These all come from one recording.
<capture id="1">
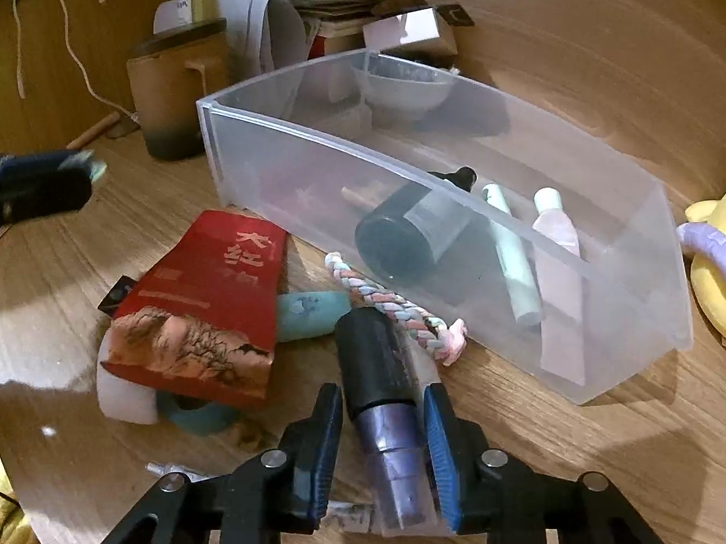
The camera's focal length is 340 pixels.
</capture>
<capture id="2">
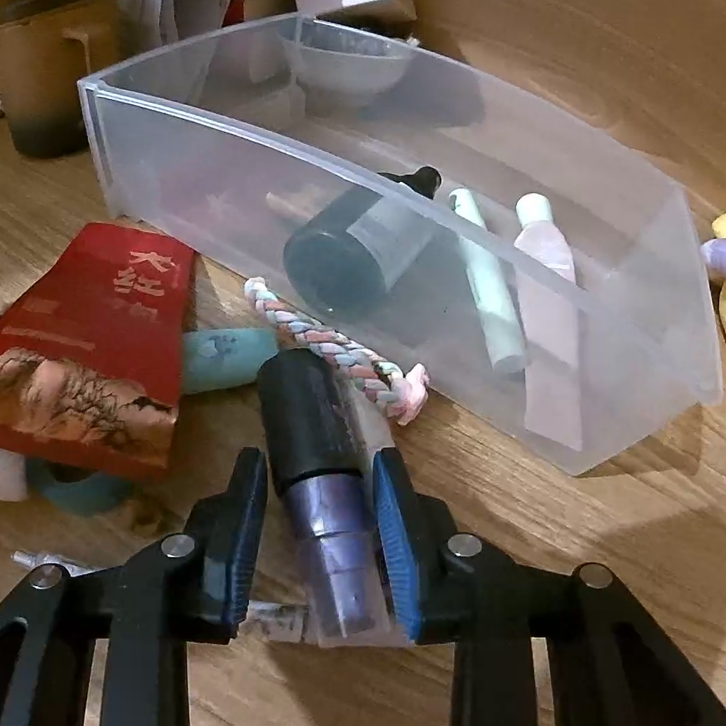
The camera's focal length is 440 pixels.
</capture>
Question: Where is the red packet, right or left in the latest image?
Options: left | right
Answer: left

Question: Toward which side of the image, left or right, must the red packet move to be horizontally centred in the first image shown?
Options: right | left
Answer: right

